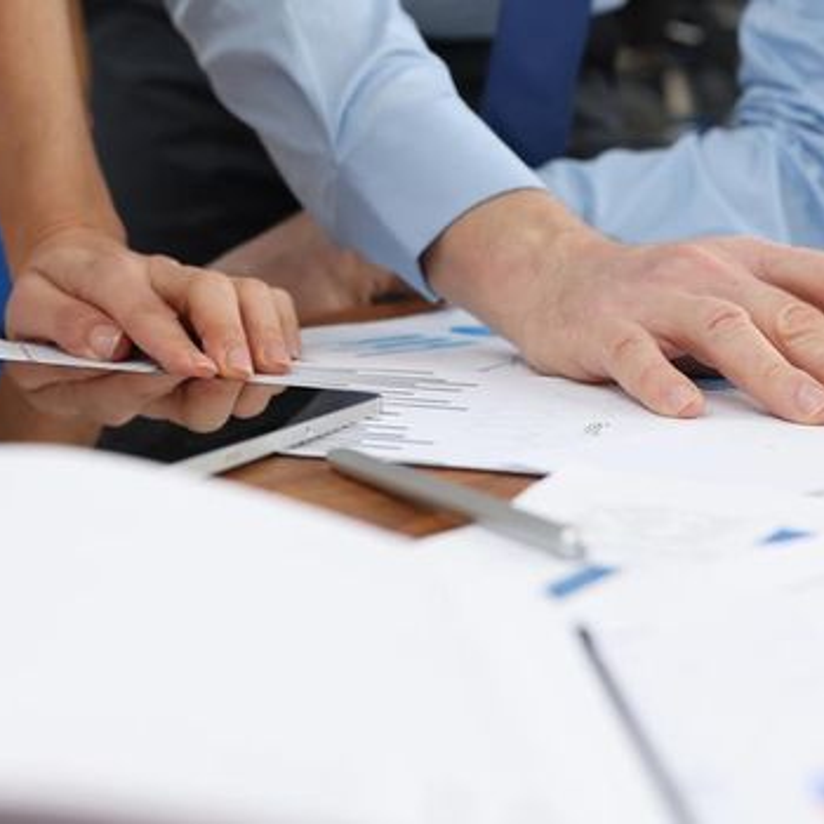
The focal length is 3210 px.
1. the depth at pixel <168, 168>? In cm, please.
~197.4 cm.
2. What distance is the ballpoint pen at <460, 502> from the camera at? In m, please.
~0.934 m.
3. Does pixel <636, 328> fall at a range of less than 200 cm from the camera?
Yes.
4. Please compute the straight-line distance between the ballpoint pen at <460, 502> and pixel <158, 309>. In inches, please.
~12.8 in.
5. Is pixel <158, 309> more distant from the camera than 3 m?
No.
